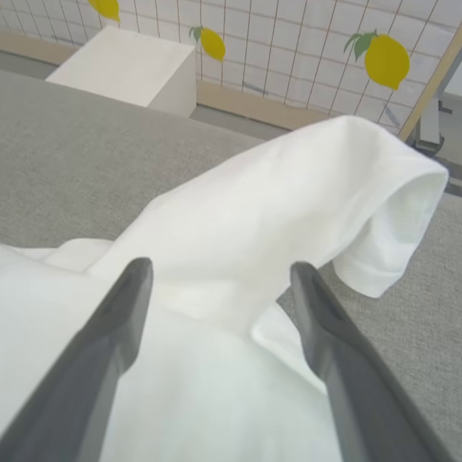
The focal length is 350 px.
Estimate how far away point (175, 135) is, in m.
0.273
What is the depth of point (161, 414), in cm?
15.5
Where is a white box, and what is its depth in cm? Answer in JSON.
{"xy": [129, 67], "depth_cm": 68.4}
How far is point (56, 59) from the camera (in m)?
0.896
